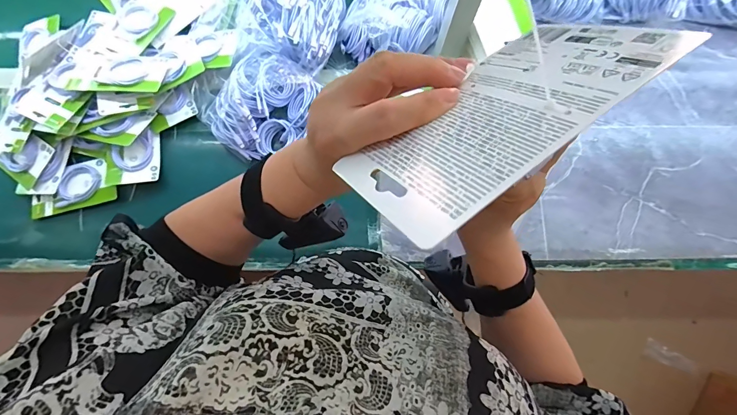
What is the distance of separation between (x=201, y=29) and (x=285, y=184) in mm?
749

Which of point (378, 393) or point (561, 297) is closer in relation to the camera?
point (378, 393)

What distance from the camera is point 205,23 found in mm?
822

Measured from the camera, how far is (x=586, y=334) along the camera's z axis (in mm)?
1603

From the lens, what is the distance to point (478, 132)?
179mm

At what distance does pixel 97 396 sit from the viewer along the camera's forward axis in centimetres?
18.6

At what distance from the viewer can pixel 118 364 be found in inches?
8.09

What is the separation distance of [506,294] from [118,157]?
0.81m

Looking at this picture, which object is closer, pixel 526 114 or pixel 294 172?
pixel 526 114

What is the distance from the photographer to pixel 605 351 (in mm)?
1554

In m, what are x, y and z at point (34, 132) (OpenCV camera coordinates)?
(-0.700, -0.157, 0.744)

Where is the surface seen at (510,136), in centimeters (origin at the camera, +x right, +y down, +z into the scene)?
(6.8, -3.4, 16.9)

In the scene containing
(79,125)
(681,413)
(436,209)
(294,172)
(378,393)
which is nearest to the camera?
(436,209)

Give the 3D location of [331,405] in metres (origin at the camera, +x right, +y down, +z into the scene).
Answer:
(-0.021, 0.111, 0.199)

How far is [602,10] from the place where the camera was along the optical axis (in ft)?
2.67

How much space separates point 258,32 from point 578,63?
717mm

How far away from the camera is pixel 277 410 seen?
196 millimetres

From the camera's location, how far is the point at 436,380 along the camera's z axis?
0.765ft

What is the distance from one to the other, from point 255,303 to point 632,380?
184.1cm

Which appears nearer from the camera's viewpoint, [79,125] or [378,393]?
[378,393]

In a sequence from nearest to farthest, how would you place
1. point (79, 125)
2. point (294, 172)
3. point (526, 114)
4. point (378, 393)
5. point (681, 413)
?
1. point (526, 114)
2. point (378, 393)
3. point (294, 172)
4. point (79, 125)
5. point (681, 413)

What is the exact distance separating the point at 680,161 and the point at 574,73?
2.702 ft

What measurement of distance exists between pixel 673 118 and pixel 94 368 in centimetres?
106.9
